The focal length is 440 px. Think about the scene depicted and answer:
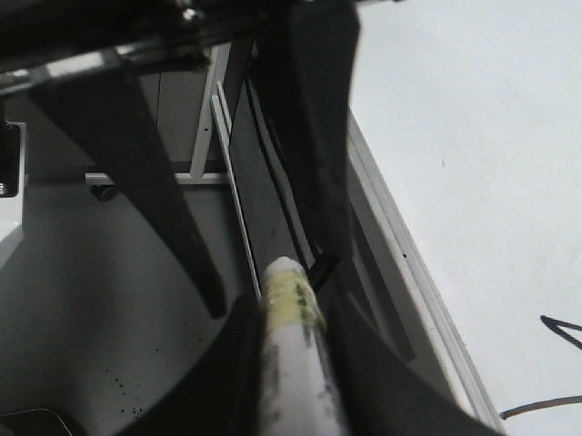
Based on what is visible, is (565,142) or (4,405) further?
(4,405)

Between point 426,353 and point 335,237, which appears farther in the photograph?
point 426,353

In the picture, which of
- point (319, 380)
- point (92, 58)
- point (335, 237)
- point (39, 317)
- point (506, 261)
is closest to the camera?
point (319, 380)

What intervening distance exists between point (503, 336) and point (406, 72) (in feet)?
0.751

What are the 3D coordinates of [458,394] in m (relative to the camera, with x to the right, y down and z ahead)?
(0.098, 0.111, 0.268)

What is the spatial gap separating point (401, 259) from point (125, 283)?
0.986 meters

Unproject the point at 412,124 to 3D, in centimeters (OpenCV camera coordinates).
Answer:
(9.6, -6.8, 36.4)

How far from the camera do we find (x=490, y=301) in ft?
0.936

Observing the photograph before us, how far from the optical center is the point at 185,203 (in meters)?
0.115

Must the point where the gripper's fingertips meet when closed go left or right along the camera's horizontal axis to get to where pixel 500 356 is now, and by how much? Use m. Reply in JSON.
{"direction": "right", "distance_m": 0.123}

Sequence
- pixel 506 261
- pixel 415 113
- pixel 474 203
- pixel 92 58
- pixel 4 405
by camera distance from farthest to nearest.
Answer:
pixel 4 405, pixel 415 113, pixel 474 203, pixel 506 261, pixel 92 58

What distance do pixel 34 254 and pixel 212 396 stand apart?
1.240 meters

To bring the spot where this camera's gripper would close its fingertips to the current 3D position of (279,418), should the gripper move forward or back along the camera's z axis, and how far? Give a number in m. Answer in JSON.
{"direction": "back", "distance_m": 0.052}

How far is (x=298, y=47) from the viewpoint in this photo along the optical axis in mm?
118

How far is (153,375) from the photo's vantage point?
40.39 inches

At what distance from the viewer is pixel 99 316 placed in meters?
1.083

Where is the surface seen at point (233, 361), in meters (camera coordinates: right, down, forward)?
(-0.011, 0.027, 0.080)

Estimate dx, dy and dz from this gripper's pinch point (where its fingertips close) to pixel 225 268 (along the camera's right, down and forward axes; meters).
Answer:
(-0.186, 0.130, 1.083)

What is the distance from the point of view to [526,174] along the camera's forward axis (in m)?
0.308

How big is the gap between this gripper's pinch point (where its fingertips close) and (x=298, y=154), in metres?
0.054

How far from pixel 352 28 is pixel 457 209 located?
22.8 centimetres

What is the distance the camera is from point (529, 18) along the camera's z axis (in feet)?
1.162

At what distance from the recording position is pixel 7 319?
1.022 m

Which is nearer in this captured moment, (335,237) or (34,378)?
(335,237)

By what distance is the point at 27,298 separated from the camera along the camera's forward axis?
1063 millimetres

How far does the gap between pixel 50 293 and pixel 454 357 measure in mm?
1068

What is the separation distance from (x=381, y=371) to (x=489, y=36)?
36.2cm
